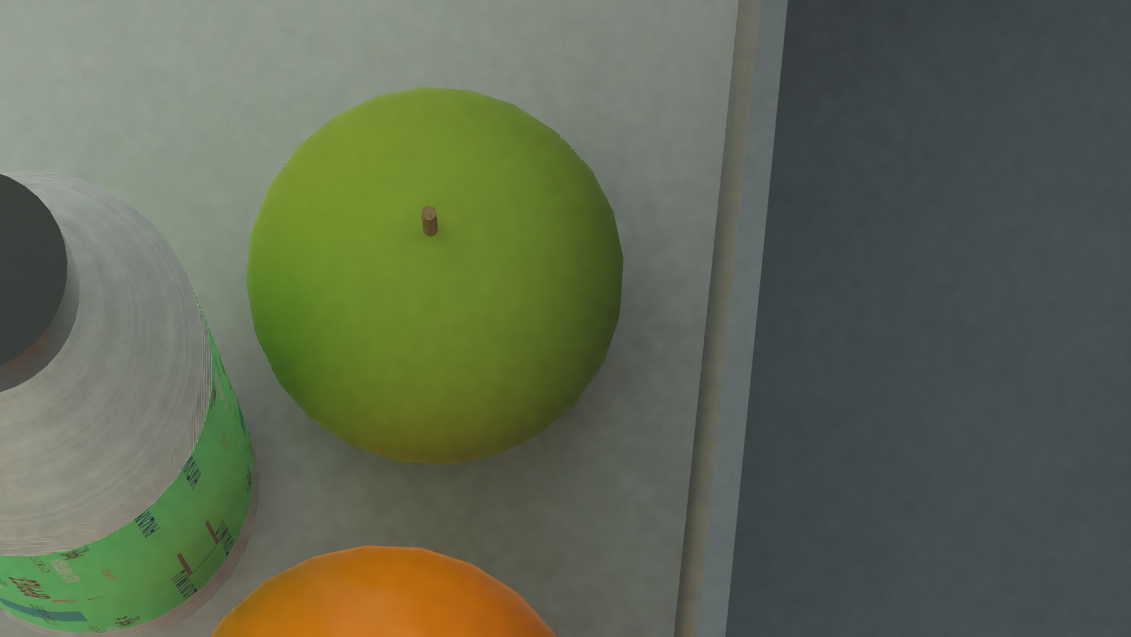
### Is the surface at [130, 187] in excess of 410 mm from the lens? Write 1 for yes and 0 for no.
1

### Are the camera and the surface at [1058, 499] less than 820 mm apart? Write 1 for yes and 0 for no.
1

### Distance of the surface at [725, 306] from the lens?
511 mm.

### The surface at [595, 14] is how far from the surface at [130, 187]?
95 mm.

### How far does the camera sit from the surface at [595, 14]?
630 mm.

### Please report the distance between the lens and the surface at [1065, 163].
621 mm.

